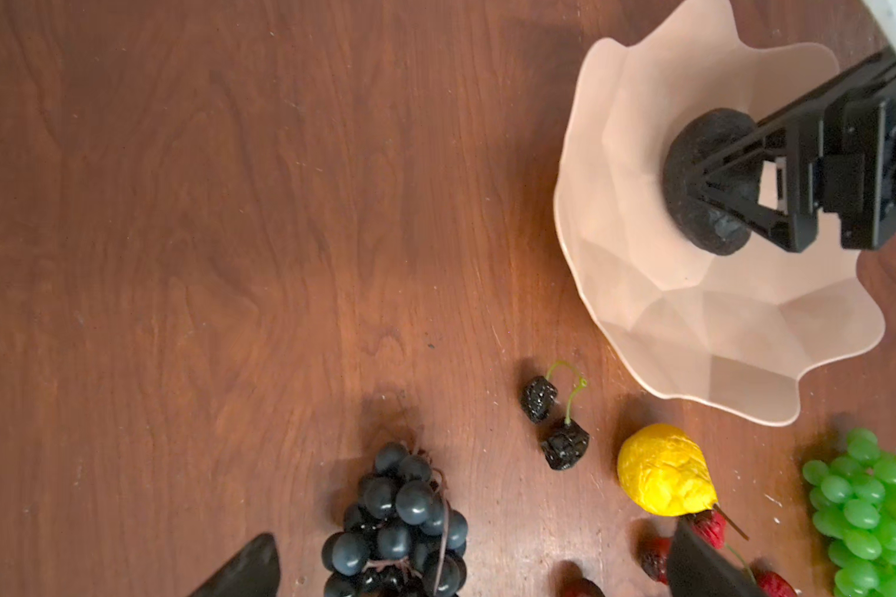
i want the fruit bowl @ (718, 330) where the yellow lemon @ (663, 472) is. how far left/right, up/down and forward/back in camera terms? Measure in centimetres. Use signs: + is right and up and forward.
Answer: [-5.6, -8.2, -3.5]
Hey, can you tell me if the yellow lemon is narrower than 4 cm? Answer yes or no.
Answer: No
